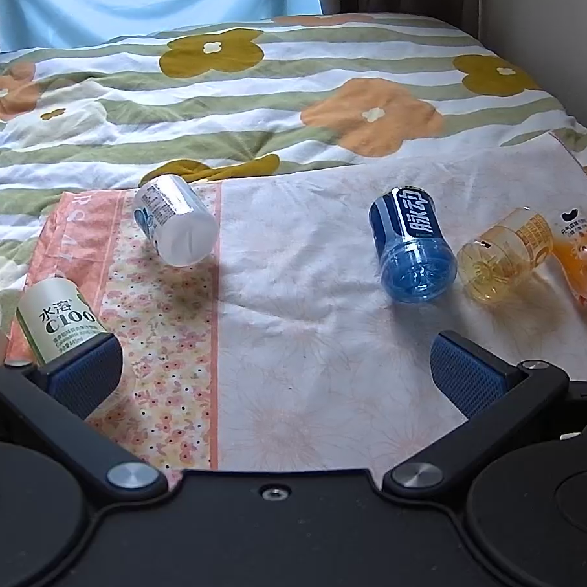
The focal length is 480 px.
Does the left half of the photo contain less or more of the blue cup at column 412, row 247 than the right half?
less
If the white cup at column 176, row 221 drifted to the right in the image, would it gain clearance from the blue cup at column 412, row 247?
no
